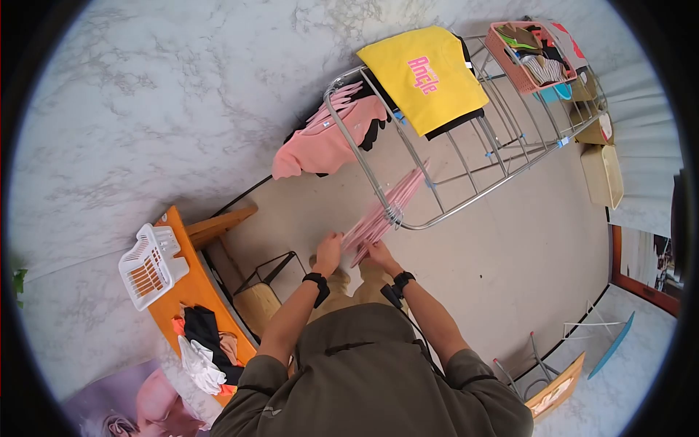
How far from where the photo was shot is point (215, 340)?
698mm

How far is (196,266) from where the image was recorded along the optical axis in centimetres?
67.8

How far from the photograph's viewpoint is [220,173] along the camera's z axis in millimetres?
849

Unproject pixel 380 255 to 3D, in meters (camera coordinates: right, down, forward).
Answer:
(0.087, 0.082, 0.611)

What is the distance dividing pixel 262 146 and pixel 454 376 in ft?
3.192

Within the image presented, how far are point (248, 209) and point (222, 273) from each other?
491mm

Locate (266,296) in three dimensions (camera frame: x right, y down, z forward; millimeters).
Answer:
(-398, 342, 997)

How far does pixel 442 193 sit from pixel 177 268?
143.5 centimetres

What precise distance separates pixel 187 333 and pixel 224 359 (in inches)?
7.41

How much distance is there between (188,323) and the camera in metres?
0.680

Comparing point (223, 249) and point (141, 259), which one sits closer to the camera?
point (141, 259)

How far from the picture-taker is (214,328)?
2.314 ft

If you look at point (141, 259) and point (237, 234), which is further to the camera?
point (237, 234)

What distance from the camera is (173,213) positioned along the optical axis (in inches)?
25.93

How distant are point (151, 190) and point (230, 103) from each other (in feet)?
1.412

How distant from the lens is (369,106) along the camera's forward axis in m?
0.726

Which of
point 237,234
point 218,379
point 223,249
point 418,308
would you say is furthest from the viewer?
point 237,234

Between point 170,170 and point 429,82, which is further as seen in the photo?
point 170,170

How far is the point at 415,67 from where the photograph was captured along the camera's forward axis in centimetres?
44.9

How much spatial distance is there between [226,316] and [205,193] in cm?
60.5

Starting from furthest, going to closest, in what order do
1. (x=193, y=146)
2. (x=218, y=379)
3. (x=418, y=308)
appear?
(x=218, y=379) → (x=193, y=146) → (x=418, y=308)

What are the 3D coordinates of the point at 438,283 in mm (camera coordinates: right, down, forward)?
(640, 413, 1482)

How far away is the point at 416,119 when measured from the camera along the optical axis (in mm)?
488
